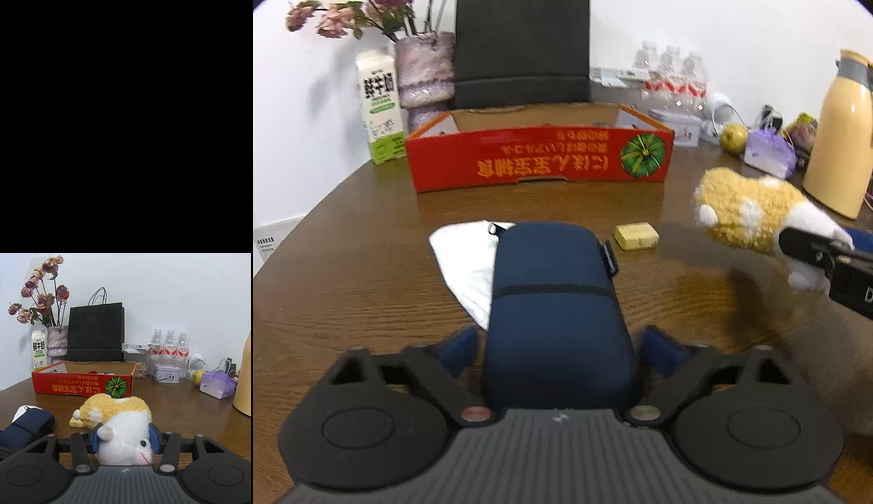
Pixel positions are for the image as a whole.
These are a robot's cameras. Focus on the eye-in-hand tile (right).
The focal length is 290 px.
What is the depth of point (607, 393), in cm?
10.9
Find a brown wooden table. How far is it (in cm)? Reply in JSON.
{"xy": [350, 252], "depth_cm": 23.0}
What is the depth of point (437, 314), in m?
0.174
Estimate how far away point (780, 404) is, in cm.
5.0
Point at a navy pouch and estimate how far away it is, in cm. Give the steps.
Position in the image: (554, 310)
Opposite edges: (488, 318), (622, 314)
Size in the image = √((622 − 488)² + (318 − 314)²) = 134 px
Real size ≈ 6.7 cm
Depth = focal length × real size / size in the image = 290 × 6.7 / 134 = 14.5 cm
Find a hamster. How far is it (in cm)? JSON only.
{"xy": [748, 208], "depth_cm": 16.1}
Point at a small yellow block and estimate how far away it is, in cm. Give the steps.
Position in the image: (636, 235)
Opposite edges: (613, 239), (658, 234)
Size in the image = √((658 − 613)² + (239 − 234)²) = 45 px
Real size ≈ 3.8 cm
Depth = focal length × real size / size in the image = 290 × 3.8 / 45 = 24.5 cm
